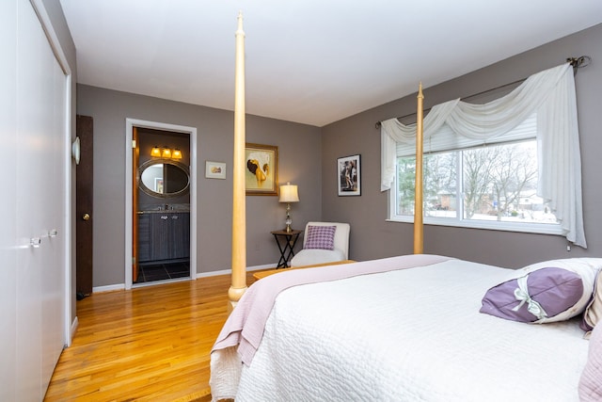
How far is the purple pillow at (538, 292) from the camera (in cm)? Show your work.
Edges: (479, 311), (582, 280)
True span ≈ 34.7 cm
Span in the image = √((582 − 479)² + (311 − 280)²) = 108 px
Focal length ≈ 290 px
Distance from the camera = focal length × true span / span in the image = 290 × 34.7 / 108 = 93.2 cm
